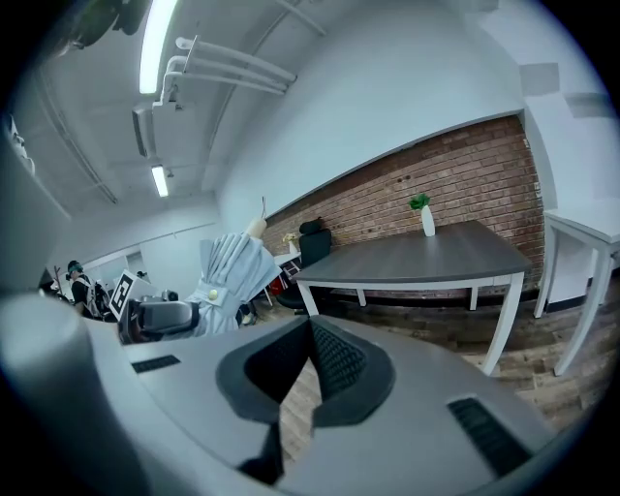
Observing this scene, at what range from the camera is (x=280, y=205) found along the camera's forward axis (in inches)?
79.13

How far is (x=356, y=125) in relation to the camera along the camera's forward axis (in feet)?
3.354

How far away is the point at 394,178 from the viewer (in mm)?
1087

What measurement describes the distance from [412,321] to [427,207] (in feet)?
3.205

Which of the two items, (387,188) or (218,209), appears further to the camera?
(218,209)

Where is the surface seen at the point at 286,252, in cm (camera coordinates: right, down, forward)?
(-41.1, 14.5, 244.4)

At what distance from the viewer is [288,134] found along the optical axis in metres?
1.532

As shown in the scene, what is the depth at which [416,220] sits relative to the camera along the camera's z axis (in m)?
1.063

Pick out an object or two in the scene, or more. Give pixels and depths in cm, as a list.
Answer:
- table (426, 257): 58.9 cm
- umbrella (228, 271): 16.8 cm

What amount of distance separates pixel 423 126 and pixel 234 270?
1.341 metres

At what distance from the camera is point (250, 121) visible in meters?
1.951

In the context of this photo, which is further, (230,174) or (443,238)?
(230,174)

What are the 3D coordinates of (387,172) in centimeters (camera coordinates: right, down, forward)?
(66.7, -61.2, 111.0)

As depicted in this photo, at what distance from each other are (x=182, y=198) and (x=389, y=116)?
523.5 centimetres

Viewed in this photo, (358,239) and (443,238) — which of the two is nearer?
(443,238)

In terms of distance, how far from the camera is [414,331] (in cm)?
95.6

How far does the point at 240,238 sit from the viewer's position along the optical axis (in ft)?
0.623

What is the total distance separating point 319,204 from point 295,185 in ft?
1.208
